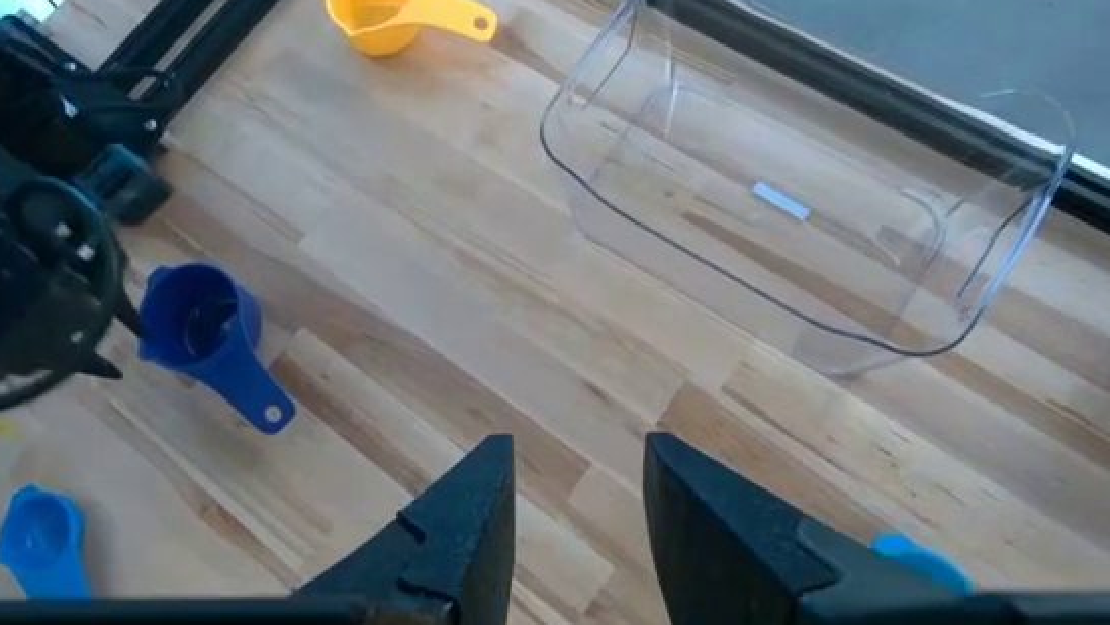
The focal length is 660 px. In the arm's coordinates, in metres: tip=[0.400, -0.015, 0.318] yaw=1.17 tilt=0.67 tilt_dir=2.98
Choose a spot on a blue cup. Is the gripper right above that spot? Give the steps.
Blue cup: pixel (199, 312)
Going straight down, the gripper lands at: (634, 519)
Error right in the image ~ -0.305 m
Error up in the image ~ 0.145 m
Image right, in the arm's axes = (cos(yaw), sin(yaw)) = (cos(1.17), sin(1.17)) = (0.390, 0.921)
Image up, in the arm's axes = (-sin(yaw), cos(yaw)) = (-0.921, 0.390)
Move = error right * image right + error up * image up = -0.305 * (0.390, 0.921) + 0.145 * (-0.921, 0.390) = (-0.252, -0.224) m
Target = tip + move = (0.400, -0.015) + (-0.252, -0.224) = (0.148, -0.239) m
Length of the move = sqrt((-0.252)**2 + (-0.224)**2) = 0.337 m
Lined up (within 0.02 m)? 0.337 >= 0.02, so no
